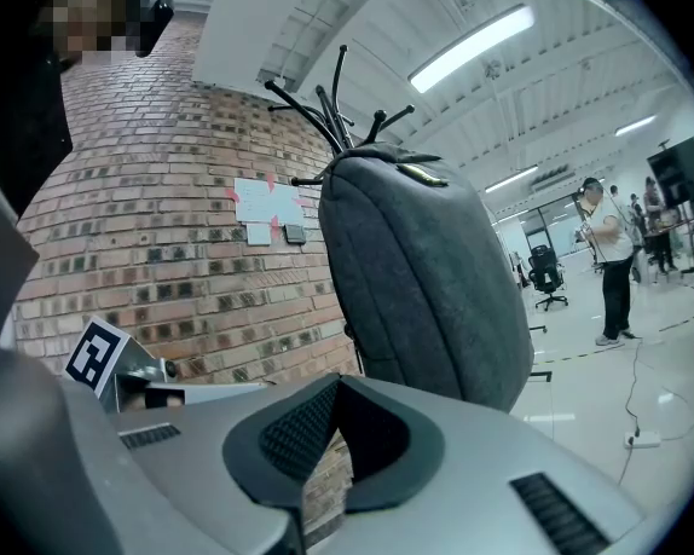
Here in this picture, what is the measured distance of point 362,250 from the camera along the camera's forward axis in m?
0.163

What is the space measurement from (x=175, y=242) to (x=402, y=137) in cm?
253.0

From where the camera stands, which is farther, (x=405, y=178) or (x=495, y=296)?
(x=405, y=178)

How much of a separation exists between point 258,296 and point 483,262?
0.627 meters

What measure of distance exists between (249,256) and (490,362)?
69.5 centimetres

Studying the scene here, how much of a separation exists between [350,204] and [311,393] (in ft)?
0.534

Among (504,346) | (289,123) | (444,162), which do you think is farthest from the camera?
(289,123)

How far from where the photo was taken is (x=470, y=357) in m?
0.126

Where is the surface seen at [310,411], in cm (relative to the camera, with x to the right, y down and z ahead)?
(-1.8, 6.5, 7.5)

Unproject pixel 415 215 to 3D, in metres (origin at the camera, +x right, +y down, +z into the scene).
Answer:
(0.062, -0.056, 0.156)

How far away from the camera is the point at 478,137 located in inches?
77.22

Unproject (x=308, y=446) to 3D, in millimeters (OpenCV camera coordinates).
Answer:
(-19, 87, 72)

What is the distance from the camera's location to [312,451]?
0.240ft

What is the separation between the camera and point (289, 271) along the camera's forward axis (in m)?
0.694

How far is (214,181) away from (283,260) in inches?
16.91

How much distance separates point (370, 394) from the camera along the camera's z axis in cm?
8.2

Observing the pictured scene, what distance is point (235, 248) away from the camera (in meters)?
0.584

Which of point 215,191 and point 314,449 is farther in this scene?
point 215,191

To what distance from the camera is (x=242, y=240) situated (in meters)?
0.607

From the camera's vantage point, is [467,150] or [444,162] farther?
[467,150]

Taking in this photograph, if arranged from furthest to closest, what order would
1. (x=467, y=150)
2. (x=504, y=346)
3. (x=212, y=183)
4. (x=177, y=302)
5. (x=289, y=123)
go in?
(x=467, y=150), (x=289, y=123), (x=212, y=183), (x=177, y=302), (x=504, y=346)

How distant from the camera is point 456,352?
0.127 m

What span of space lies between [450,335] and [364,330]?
0.234ft
